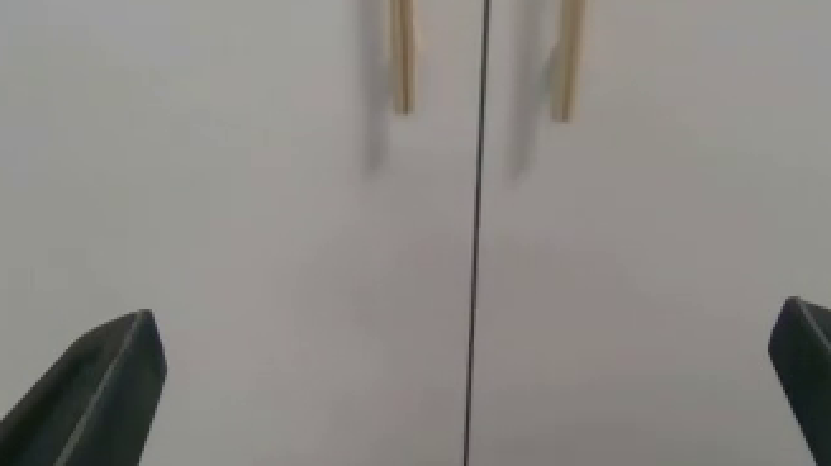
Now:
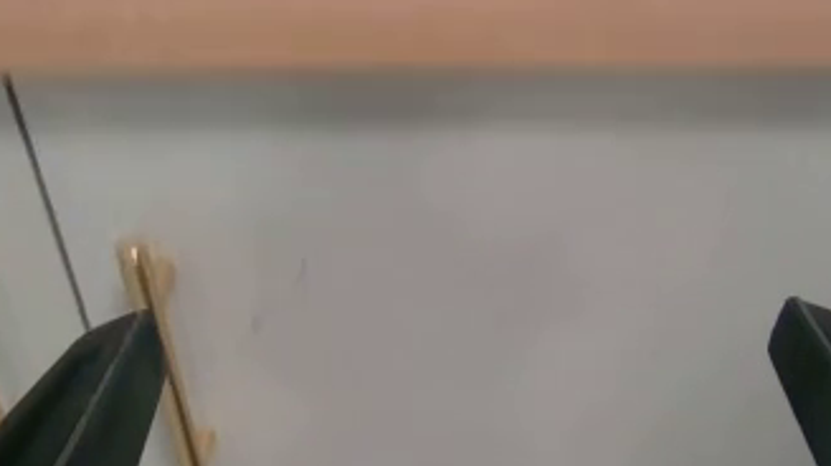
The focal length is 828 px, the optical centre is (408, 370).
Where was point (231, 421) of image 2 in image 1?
[606, 33]
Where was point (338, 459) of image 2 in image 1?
[687, 86]
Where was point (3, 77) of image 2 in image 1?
out of view
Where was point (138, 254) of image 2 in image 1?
out of view
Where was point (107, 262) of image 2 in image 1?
out of view
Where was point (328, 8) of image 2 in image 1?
out of view
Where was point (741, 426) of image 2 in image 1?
out of view
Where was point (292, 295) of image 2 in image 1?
out of view
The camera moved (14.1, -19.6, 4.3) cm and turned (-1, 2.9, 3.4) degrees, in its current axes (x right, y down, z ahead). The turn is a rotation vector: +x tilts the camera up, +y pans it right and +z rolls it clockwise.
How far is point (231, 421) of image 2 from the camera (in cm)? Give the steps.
In image 1: (606, 33)
Lens distortion: small
Without the rotation = (606, 33) rotated by (1, -2.9, -3.4) degrees = (543, 10)
Parallax in y = 10 - 421 = -411 px
Pixels from centre = 10 - 370 = -360 px
Depth = (focal length * move down - pixels from centre * move ahead) / parallax = (828 * (-19.6) - (-360) * 4.3) / (-411) = (-16228.8 - (-1548)) / (-411) = -14680.8 / (-411) = 35.7 cm
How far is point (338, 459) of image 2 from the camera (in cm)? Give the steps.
In image 1: (687, 86)
Lens distortion: small
Without the rotation = (687, 86) rotated by (1, -2.9, -3.4) degrees = (625, 59)
Parallax in y = 59 - 459 = -400 px
Pixels from centre = 59 - 370 = -311 px
Depth = (focal length * move down - pixels from centre * move ahead) / parallax = (828 * (-19.6) - (-311) * 4.3) / (-400) = (-16228.8 - (-1337.3)) / (-400) = -14891.5 / (-400) = 37.2 cm
